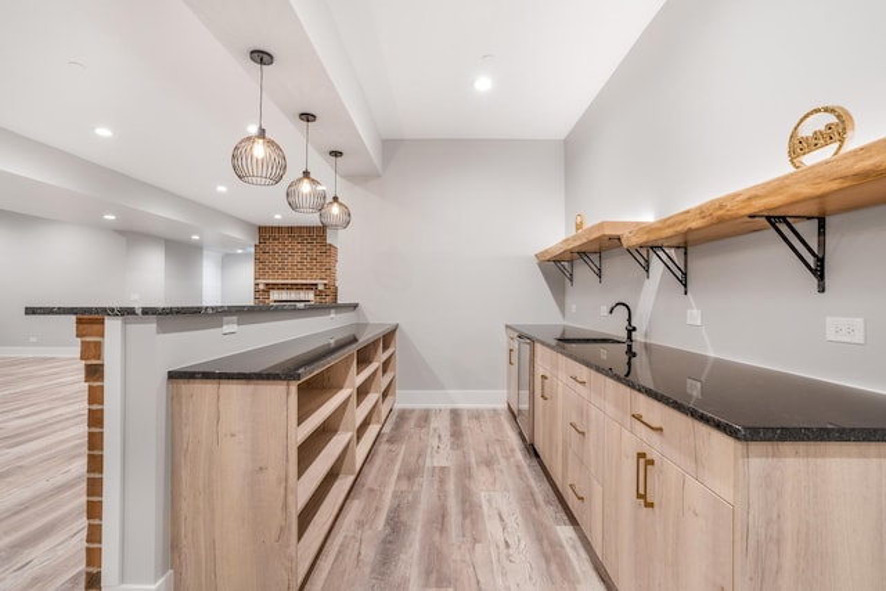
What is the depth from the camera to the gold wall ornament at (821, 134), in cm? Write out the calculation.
Opposite edges: (786, 145), (854, 121)
True size parallel to the image plane ≈ 24.1 cm
Size in the image = √((854 - 786)² + (145 - 121)²) = 72 px
Focal length ≈ 380 px
Distance from the camera = focal length · true size / size in the image = 380 · 24.1 / 72 = 127.2 cm
